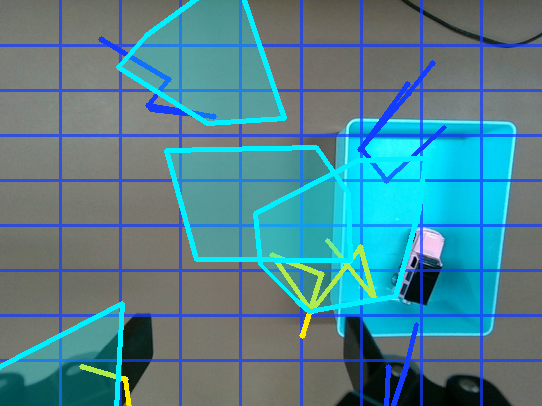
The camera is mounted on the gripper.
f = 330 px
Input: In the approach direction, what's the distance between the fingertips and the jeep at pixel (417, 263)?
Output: 14.1 inches
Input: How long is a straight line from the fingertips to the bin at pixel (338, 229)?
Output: 14.1 inches
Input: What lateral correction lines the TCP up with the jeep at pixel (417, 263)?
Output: 9.8 inches right
